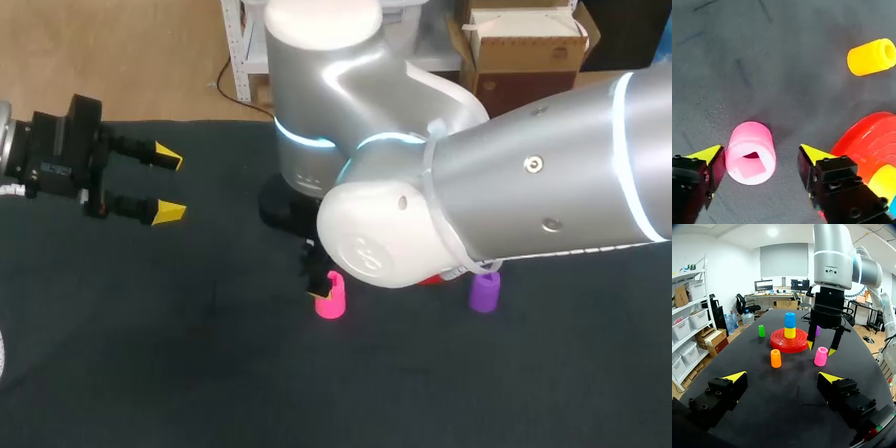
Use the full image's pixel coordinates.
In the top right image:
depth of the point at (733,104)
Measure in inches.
5.5 inches
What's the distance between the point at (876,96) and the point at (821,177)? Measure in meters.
0.133 meters
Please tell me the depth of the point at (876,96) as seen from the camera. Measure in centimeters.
16.1 centimeters
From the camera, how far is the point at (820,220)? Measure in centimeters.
17.6 centimeters
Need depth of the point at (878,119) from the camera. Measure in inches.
5.9 inches
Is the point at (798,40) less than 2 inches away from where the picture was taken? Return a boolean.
false
